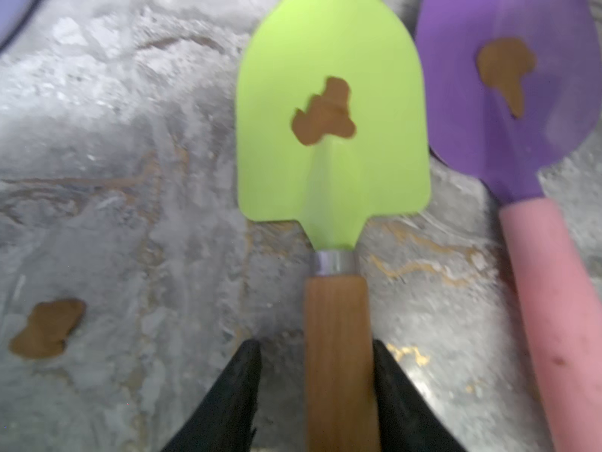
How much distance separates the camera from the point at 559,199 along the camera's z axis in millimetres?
98

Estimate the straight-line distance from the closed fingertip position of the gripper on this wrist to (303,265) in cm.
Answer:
3.2

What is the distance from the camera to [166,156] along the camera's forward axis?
10.9 cm

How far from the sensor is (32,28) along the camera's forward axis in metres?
0.12

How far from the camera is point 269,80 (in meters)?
0.10

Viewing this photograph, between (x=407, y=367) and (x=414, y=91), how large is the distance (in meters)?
0.10

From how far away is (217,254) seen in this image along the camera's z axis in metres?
0.10

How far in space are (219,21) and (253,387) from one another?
0.14 metres

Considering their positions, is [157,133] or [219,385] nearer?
[219,385]

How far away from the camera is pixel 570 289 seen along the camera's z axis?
76mm

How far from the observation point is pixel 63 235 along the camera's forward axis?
110 millimetres

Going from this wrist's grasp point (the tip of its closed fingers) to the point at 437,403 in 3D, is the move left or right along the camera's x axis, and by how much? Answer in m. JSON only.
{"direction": "right", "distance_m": 0.046}

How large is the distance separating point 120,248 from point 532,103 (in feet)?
0.58

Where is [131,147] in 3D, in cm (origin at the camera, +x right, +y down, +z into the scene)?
(-7.1, -3.2, 11.0)

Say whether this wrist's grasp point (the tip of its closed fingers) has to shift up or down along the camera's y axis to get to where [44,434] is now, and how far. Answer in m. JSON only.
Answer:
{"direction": "down", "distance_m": 0.028}

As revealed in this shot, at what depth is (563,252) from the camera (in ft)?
0.26

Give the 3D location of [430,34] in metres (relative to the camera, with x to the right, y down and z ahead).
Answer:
(0.052, -0.071, 0.094)

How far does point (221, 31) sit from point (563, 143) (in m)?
0.15

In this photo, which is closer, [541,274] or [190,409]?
[541,274]

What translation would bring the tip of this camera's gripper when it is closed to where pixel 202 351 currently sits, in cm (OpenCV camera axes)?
(-4.4, 0.0, 0.6)

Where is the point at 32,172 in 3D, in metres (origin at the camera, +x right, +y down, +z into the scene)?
(-0.113, -0.021, 0.112)

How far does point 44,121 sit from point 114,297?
0.08m

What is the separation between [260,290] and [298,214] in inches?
1.28

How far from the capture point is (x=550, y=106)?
0.310 ft

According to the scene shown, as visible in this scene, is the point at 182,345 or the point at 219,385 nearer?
the point at 219,385
